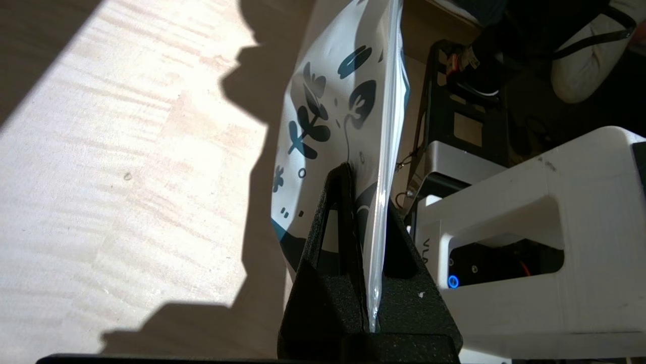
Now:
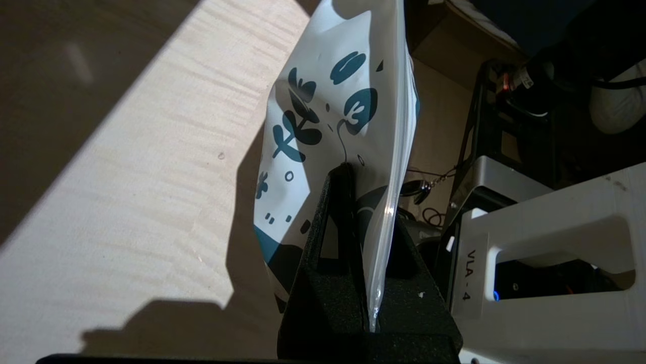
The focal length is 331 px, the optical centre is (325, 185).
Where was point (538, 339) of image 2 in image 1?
[484, 326]
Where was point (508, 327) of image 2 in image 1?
[459, 314]
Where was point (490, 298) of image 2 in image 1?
[444, 286]
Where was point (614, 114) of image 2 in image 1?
[574, 83]
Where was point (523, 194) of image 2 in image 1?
[477, 176]
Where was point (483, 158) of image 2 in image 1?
[435, 144]
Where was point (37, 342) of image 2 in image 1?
out of view
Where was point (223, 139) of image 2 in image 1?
[129, 158]
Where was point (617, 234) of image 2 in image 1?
[552, 214]
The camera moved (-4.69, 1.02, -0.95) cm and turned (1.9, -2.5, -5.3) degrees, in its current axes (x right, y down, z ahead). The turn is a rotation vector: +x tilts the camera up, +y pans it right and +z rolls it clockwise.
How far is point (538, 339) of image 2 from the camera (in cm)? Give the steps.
Match in image 1: (484, 326)
Lens distortion: small
Without the rotation = (484, 326) rotated by (-1.9, 2.5, 5.3) degrees = (490, 358)
Parallax in x = 490 - 538 = -48 px
Pixels from centre = 490 - 325 = 165 px
Depth = (focal length × move right - pixels from centre × move ahead) / parallax = (331 × (-4.69) - 165 × (-0.95)) / (-48) = (-1552.39 - (-156.75)) / (-48) = -1395.64 / (-48) = 29.1 cm
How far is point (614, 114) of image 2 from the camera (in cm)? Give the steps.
Match in image 1: (574, 83)
Lens distortion: small
Without the rotation = (574, 83) rotated by (-1.9, 2.5, 5.3) degrees = (603, 116)
Parallax in x = 603 - 614 = -11 px
Pixels from centre = 603 - 325 = 278 px
Depth = (focal length × move right - pixels from centre × move ahead) / parallax = (331 × (-4.69) - 278 × (-0.95)) / (-11) = (-1552.39 - (-264.1)) / (-11) = -1288.29 / (-11) = 117.1 cm
